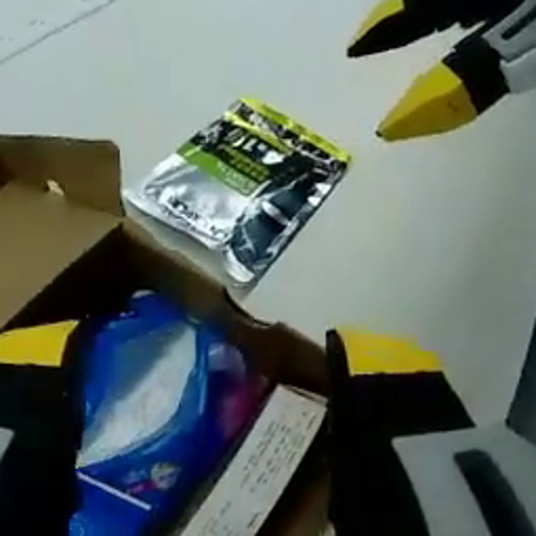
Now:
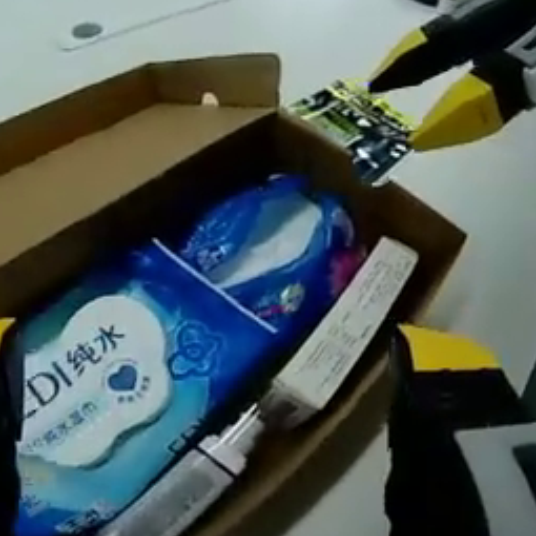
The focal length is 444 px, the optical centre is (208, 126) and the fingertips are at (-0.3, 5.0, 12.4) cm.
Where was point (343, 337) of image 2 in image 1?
[223, 531]
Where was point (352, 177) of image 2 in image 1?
[228, 305]
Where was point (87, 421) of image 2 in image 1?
out of view
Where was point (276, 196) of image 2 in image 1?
[139, 332]
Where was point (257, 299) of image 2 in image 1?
[123, 475]
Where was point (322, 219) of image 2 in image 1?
[196, 365]
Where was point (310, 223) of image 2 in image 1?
[185, 365]
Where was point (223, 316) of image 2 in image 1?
[88, 495]
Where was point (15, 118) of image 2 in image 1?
out of view
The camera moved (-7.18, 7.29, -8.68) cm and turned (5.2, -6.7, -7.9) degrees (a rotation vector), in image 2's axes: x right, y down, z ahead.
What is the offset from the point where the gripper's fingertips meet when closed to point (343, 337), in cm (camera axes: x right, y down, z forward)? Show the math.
Same point in image 1: (223, 531)
Lens distortion: too large to triangulate
Depth by eye ≈ 19.8 cm
Right of the camera ≈ 6.8 cm
Down from the camera ≈ 10.6 cm
Offset = (right, down, depth) − fingertips = (6.8, 10.6, 19.8) − (-0.3, 5.0, 12.4) = (7.1, 5.6, 7.4) cm
If I closed now, would that point be between the fingertips? no
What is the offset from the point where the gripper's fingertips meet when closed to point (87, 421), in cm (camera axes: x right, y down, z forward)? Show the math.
Same point in image 1: out of view, so can't triangulate
Depth by eye ≈ 17.4 cm
Right of the camera ≈ -5.8 cm
Down from the camera ≈ 14.2 cm
Offset = (right, down, depth) − fingertips = (-5.8, 14.2, 17.4) − (-0.3, 5.0, 12.4) = (-5.5, 9.2, 5.0) cm
If I closed now, would that point be between the fingertips? no
